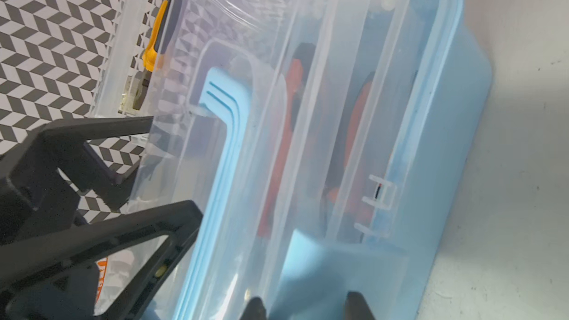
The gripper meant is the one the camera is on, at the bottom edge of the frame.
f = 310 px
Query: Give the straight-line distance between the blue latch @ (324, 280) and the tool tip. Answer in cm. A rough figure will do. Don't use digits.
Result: Two centimetres
